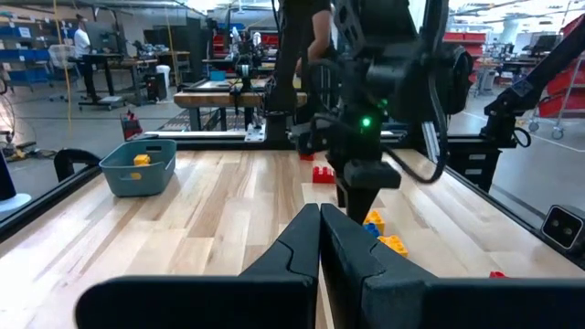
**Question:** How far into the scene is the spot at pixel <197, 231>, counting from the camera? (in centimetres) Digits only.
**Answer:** 42.0

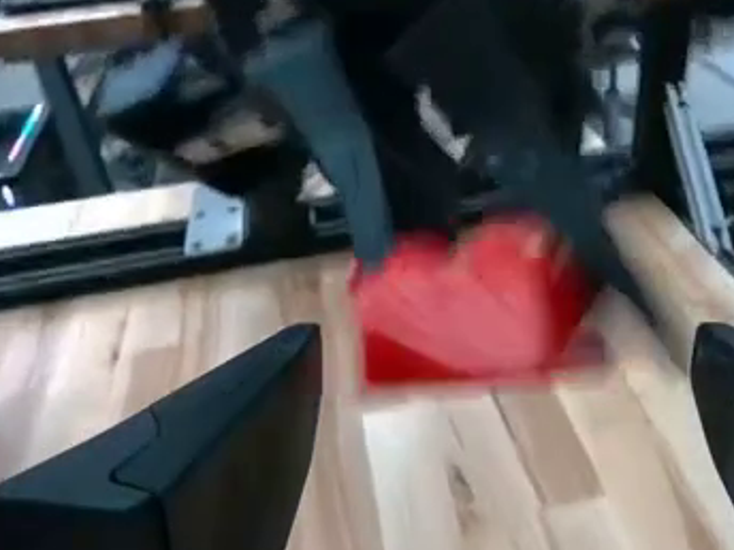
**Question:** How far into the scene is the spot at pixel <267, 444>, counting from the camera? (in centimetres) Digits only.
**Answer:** 8.4

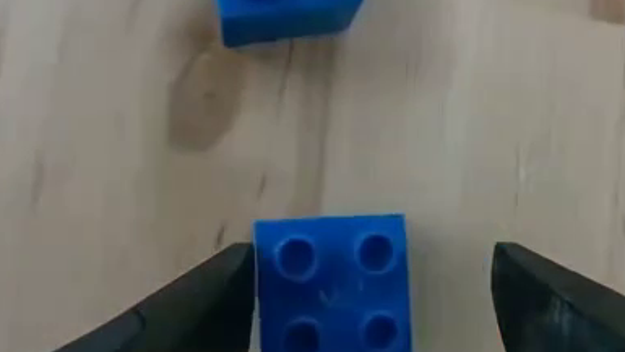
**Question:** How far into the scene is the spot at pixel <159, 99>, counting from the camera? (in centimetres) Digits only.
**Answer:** 12.7

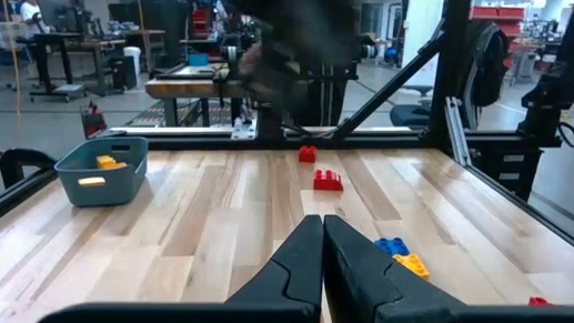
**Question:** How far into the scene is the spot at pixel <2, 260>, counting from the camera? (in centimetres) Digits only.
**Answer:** 39.3

